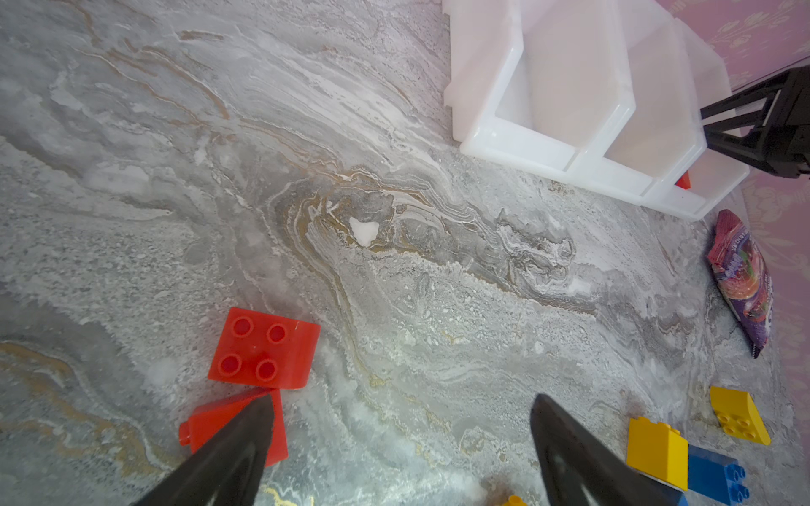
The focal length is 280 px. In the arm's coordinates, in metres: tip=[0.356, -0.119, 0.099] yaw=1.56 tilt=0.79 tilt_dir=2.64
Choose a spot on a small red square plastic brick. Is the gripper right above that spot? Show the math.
Small red square plastic brick: at (265, 348)
Where the gripper would land: (335, 368)
Error right in the image ≈ -0.039 m
Error up in the image ≈ 0.014 m
Image right, in the arm's axes = (cos(yaw), sin(yaw)) = (cos(1.56), sin(1.56)) = (0.011, 1.000)
Image up, in the arm's axes = (-sin(yaw), cos(yaw)) = (-1.000, 0.011)
Move = error right · image right + error up · image up = -0.039 · (0.011, 1.000) + 0.014 · (-1.000, 0.011) = (-0.014, -0.039) m
Goal = tip + move = (0.356, -0.119) + (-0.014, -0.039) = (0.342, -0.158) m
Length of the move = √((-0.014)² + (-0.039)²) = 0.041 m
Lined up (within 0.02 m)? 0.041 ≥ 0.02, so no
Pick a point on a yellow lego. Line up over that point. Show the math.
Yellow lego: at (656, 445)
Where the gripper would land: (335, 368)
Error right in the image ≈ 0.289 m
Error up in the image ≈ -0.079 m
Image right, in the arm's axes = (cos(yaw), sin(yaw)) = (cos(1.56), sin(1.56)) = (0.011, 1.000)
Image up, in the arm's axes = (-sin(yaw), cos(yaw)) = (-1.000, 0.011)
Move = error right · image right + error up · image up = 0.289 · (0.011, 1.000) + (-0.079) · (-1.000, 0.011) = (0.082, 0.288) m
Goal = tip + move = (0.356, -0.119) + (0.082, 0.288) = (0.438, 0.169) m
Length of the move = √(0.082² + 0.288²) = 0.299 m
Lined up already (within 0.02 m)? 0.299 ≥ 0.02, so no
